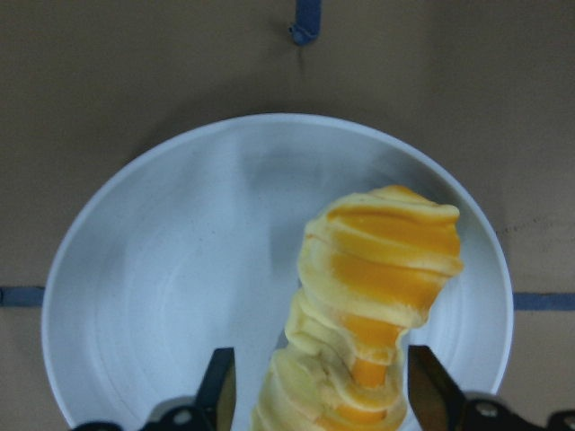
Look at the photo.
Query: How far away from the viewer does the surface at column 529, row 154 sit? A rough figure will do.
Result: 7 inches
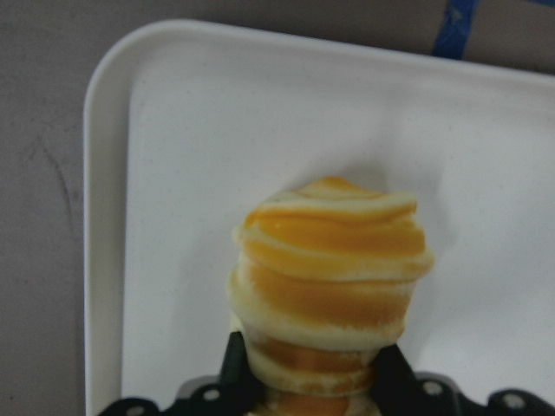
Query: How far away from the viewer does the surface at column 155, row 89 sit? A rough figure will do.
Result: 5 inches
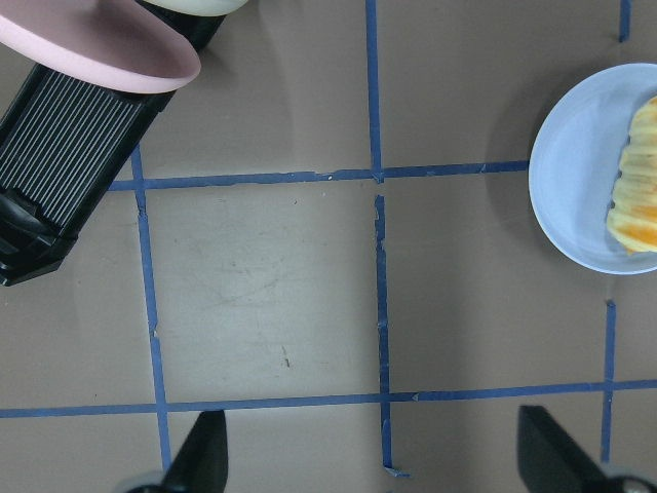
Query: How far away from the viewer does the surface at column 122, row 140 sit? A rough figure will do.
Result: 18 inches
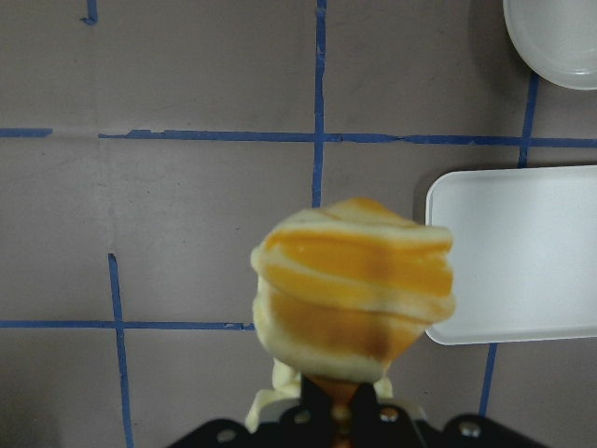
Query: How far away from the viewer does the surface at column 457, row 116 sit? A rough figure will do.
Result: 19 inches
